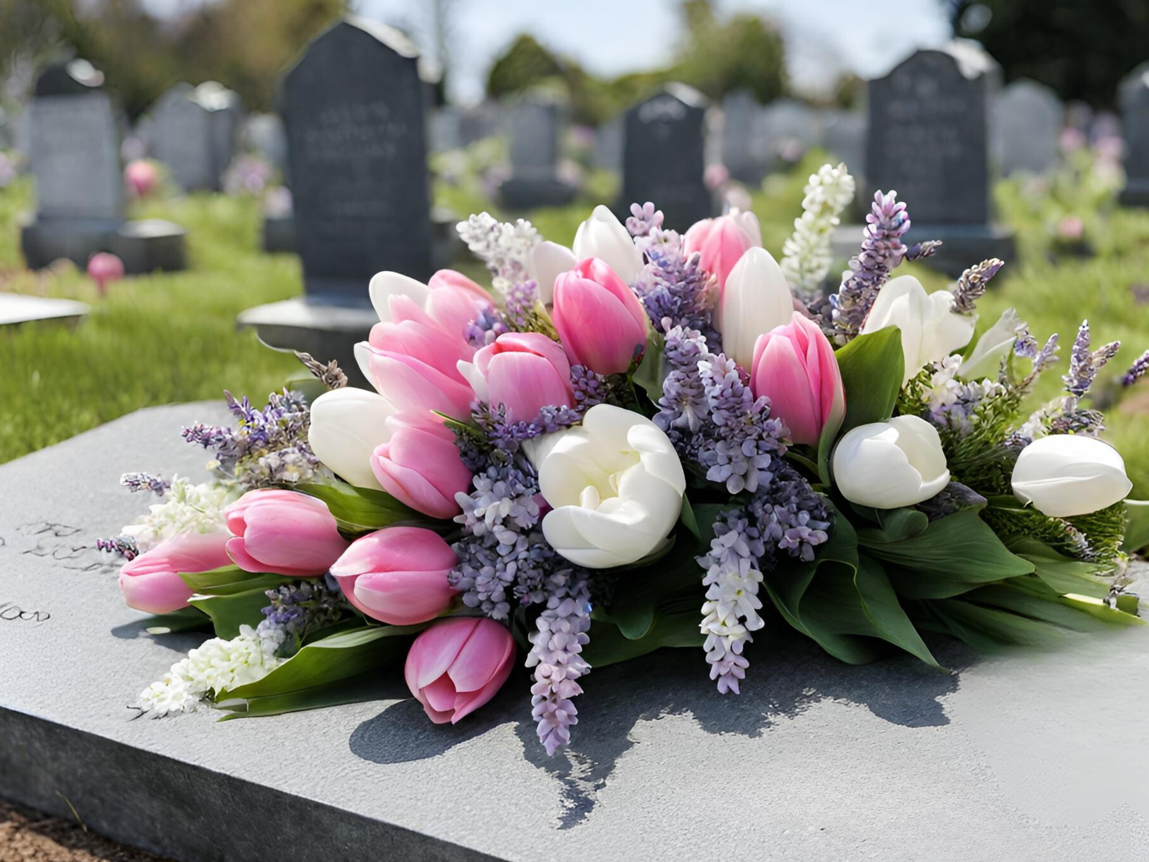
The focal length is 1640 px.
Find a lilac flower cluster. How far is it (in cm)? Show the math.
Location: (558, 657)
Opposite edges: (549, 753), (570, 567)
Size in the image = sqrt((570 - 549)**2 + (753 - 567)**2) = 187 px
Physical size ~ 7.9 cm
Depth = focal length * physical size / size in the image = 1640 * 7.9 / 187 = 69.3 cm
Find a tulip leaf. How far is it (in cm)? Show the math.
Location: (331, 661)
Opposite edges: (218, 700), (425, 626)
Size in the image = sqrt((425 - 218)**2 + (700 - 626)**2) = 220 px
Physical size ~ 10.1 cm
Depth = focal length * physical size / size in the image = 1640 * 10.1 / 220 = 75.3 cm
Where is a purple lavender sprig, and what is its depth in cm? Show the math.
Location: (871, 264)
Opposite edges: (839, 342), (896, 192)
Size in the image = sqrt((896 - 839)**2 + (342 - 192)**2) = 160 px
Physical size ~ 7.5 cm
Depth = focal length * physical size / size in the image = 1640 * 7.5 / 160 = 76.9 cm
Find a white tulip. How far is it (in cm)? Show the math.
Location: (609, 488)
Opposite edges: (602, 568), (615, 407)
Size in the image = sqrt((615 - 602)**2 + (568 - 407)**2) = 162 px
Physical size ~ 6.9 cm
Depth = focal length * physical size / size in the image = 1640 * 6.9 / 162 = 69.9 cm
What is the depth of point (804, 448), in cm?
75.1
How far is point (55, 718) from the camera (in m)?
0.757
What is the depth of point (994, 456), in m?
0.765
